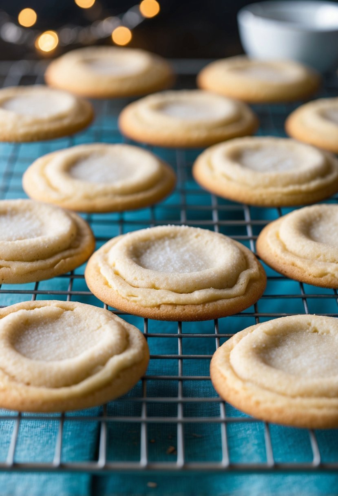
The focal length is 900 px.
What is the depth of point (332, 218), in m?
0.419
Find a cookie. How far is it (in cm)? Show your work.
Position in the image: (175, 275)
Edge pixels: (86, 270), (264, 277)
Size in pixels = √((264 - 86)² + (277 - 270)²) = 178 px
True size ≈ 7.5 cm
Depth = focal length · true size / size in pixels = 900 · 7.5 / 178 = 37.9 cm
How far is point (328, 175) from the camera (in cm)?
46.6
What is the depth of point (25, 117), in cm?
49.8
